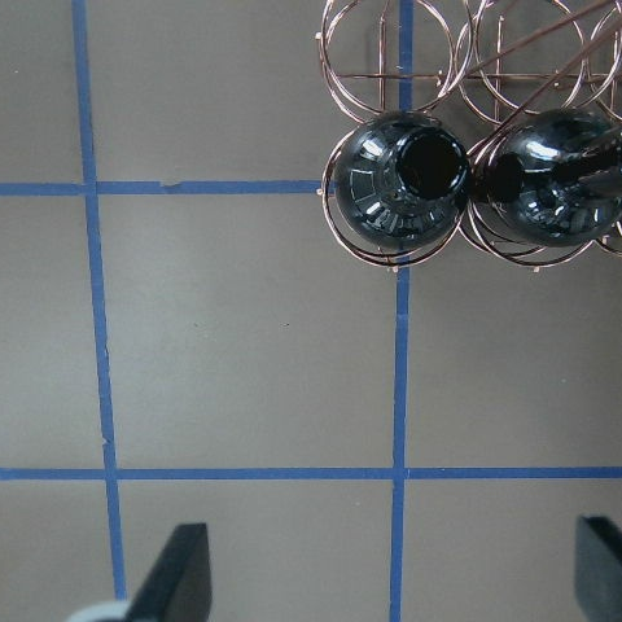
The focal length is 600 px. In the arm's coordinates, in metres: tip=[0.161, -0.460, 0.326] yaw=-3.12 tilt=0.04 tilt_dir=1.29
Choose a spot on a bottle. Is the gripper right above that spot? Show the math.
Bottle: at (402, 169)
Going straight down, the gripper lands at: (364, 329)
Offset right in the picture ≈ 0.009 m
Offset up in the picture ≈ 0.102 m
Picture right, in the arm's axes = (cos(yaw), sin(yaw)) = (cos(-3.12), sin(-3.12)) = (-1.000, -0.022)
Picture up, in the arm's axes = (-sin(yaw), cos(yaw)) = (0.022, -1.000)
Move = offset right * picture right + offset up * picture up = 0.009 * (-1.000, -0.022) + 0.102 * (0.022, -1.000) = (-0.007, -0.102) m
Target = tip + move = (0.161, -0.460) + (-0.007, -0.102) = (0.154, -0.562) m
Length of the move = sqrt((-0.007)^2 + (-0.102)^2) = 0.102 m
Lined up (within 0.02 m)? 0.102 >= 0.02, so no
